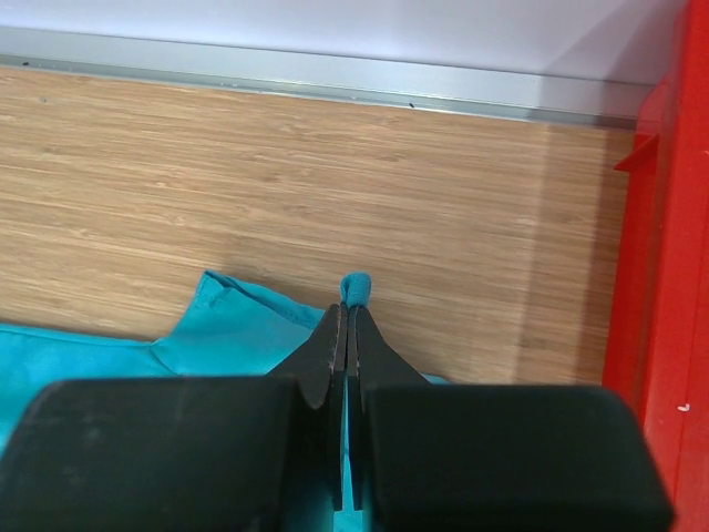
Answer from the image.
Would point x=501, y=193 be farther from the viewpoint than point x=278, y=41?
A: No
B: Yes
=> A
Could you check if point x=214, y=29 is closer to the camera than 160 mm?
A: No
B: Yes
=> A
What depth would a depth sensor at the camera report for point x=645, y=336?
A: 83 mm
B: 152 mm
C: 280 mm
=> B
Along the viewing direction, how far away is point x=544, y=54?
A: 513 mm
B: 244 mm
=> B
please estimate depth for point x=71, y=351
A: 258 mm
B: 452 mm
=> A
What distance is there between point x=71, y=351 and point x=278, y=41?
A: 110 mm
B: 485 mm
C: 231 mm
=> C
What's the distance from my viewpoint to point x=483, y=349?
A: 1045 mm
B: 489 mm
C: 229 mm
=> C
